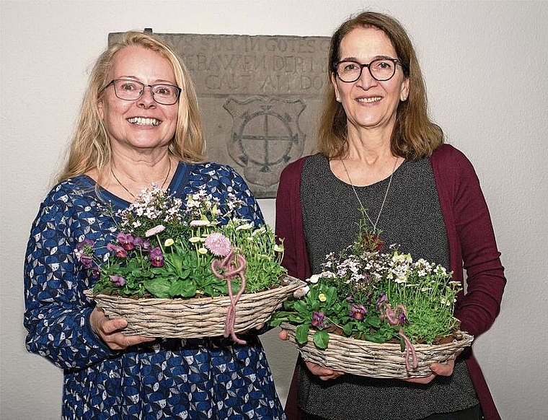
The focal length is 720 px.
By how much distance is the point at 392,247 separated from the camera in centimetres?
186

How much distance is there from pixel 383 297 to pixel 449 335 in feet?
0.57

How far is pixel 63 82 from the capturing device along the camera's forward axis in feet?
10.9

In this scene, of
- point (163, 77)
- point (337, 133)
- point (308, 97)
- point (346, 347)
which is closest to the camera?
point (346, 347)

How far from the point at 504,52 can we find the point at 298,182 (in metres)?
1.88

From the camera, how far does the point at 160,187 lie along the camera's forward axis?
1.87 meters

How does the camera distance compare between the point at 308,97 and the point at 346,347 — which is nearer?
the point at 346,347

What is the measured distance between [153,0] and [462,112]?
5.08ft

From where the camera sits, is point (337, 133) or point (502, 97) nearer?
point (337, 133)

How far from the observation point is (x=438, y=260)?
1907 millimetres

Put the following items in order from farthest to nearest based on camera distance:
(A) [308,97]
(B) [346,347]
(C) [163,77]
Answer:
(A) [308,97] → (C) [163,77] → (B) [346,347]

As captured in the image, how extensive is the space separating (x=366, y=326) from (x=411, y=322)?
0.10 metres

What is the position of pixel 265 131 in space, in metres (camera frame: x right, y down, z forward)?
(-0.04, -0.36, 3.33)

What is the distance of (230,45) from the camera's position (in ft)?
10.8

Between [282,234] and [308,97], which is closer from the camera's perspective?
[282,234]

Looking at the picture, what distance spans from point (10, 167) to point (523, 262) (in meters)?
2.51

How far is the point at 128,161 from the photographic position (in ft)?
6.19

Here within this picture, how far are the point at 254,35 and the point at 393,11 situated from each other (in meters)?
0.66

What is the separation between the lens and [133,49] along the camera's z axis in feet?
6.11

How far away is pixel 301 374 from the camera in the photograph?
2000 millimetres

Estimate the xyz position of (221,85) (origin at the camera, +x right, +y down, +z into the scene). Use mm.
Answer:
(-238, -567, 3295)

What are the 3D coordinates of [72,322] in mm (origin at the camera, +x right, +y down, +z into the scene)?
(-453, 252, 1626)

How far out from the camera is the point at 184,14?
130 inches
